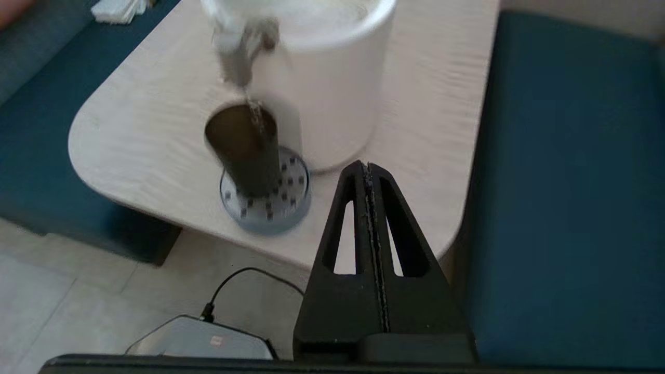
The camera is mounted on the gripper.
Operator: How far is the point at (397,30) from where the picture was taken?
(1) 9 centimeters
(2) 17 centimeters
(3) 34 centimeters
(4) 67 centimeters
Robot: 4
Operator: How far is the point at (174,258) from me, looking through this camera?
(1) 123 centimeters
(2) 66 centimeters
Robot: 1
Operator: What's the depth of the cup @ (248,148) in this frame?
(1) 112 centimeters
(2) 38 centimeters
(3) 65 centimeters
Robot: 2
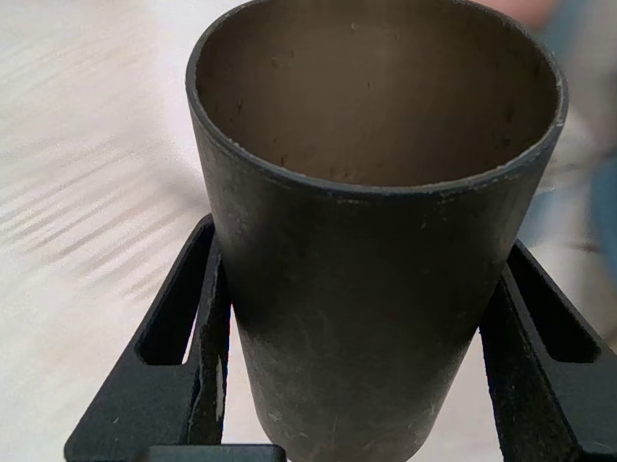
Operator: How far is the point at (275,360) from where the picture was taken?
(1) 5 centimeters
(2) 24 centimeters
(3) 11 centimeters
(4) 2 centimeters
Robot: 3
Operator: How far is the point at (330,82) from me, looking through this camera?
(1) 14 centimeters
(2) 2 centimeters
(3) 3 centimeters
(4) 7 centimeters
Robot: 1
Operator: What's the depth of the point at (17,115) in this frame?
(1) 81 centimeters
(2) 49 centimeters
(3) 135 centimeters
(4) 224 centimeters
Robot: 2
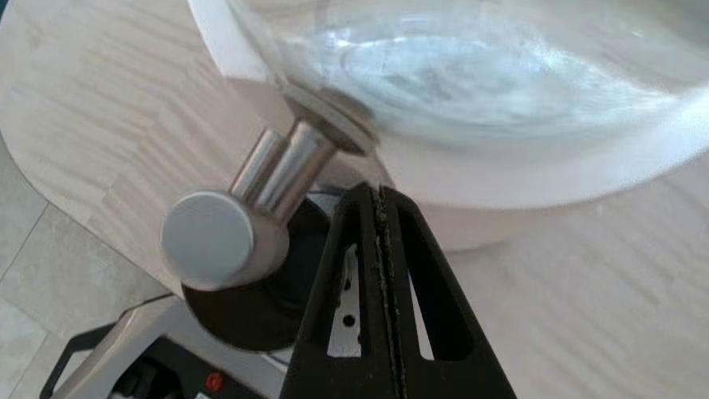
Operator: How far is the point at (13,372) from where the picture was taken?
(1) 201 centimeters
(2) 45 centimeters
(3) 74 centimeters
(4) 122 centimeters
Robot: 4
Operator: How far is the tap @ (230,230) from me, looking through this camera?
(1) 27 centimeters
(2) 15 centimeters
Robot: 2
Operator: What's the depth of the cup @ (245,318) in this frame?
(1) 22 centimeters
(2) 35 centimeters
Robot: 1
